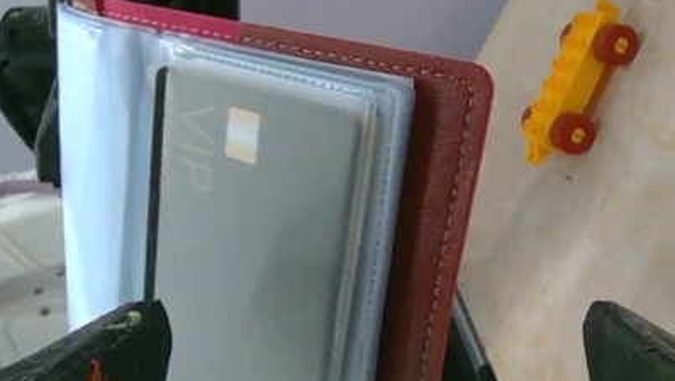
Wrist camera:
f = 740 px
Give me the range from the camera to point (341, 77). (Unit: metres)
Approx. 0.141 m
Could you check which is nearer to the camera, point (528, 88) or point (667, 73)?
Point (667, 73)
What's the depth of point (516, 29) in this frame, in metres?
Approx. 0.657 m
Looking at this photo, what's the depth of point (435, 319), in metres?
Approx. 0.145 m
